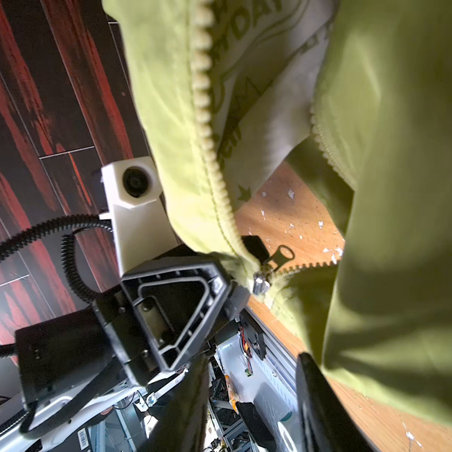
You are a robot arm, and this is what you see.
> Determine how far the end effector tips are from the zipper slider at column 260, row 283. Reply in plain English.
The gap between the jaw tips and the zipper slider at column 260, row 283 is about 0.04 m.
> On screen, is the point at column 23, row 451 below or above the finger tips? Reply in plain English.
The point at column 23, row 451 appears below the finger tips in the image.
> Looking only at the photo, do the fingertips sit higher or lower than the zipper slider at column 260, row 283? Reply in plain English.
The fingertips are lower in the photo.
